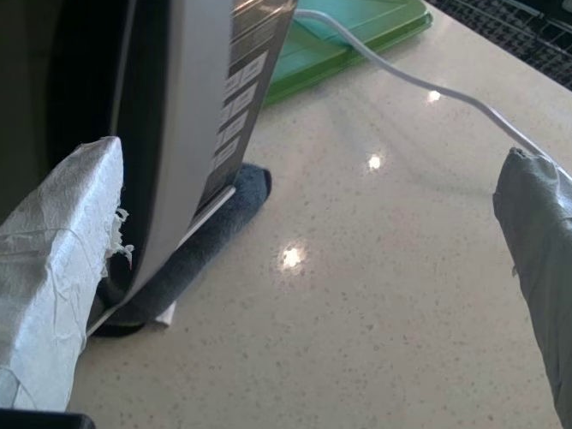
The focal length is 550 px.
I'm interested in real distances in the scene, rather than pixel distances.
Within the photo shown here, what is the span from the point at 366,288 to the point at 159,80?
27.5 centimetres

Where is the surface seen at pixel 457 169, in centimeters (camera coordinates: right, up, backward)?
(15.7, 4.2, -51.3)

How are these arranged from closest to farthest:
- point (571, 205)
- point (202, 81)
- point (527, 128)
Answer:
1. point (571, 205)
2. point (202, 81)
3. point (527, 128)

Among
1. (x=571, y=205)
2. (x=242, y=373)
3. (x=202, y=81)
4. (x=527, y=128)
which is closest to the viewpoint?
(x=571, y=205)

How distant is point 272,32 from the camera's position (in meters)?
0.238

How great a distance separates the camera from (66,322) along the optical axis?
0.091m

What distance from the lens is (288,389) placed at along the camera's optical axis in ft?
1.087

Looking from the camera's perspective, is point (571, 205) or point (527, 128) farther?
point (527, 128)

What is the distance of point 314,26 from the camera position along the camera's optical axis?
56.1 cm

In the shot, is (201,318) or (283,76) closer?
(201,318)

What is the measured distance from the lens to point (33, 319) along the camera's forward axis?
0.079 meters

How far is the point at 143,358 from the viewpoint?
12.48 inches

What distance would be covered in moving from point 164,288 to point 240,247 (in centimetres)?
7.5

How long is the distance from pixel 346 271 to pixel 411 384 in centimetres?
8.6

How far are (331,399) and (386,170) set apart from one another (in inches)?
8.49

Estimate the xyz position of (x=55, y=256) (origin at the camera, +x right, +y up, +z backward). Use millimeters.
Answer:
(-38, -7, -89)

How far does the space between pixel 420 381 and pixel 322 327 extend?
2.85 inches

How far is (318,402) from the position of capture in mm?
332

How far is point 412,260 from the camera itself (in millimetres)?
428

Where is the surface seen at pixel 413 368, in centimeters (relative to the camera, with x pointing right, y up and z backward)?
(8.3, -10.0, -36.9)

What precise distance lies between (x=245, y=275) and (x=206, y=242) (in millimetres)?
38

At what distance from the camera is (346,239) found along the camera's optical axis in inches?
16.46
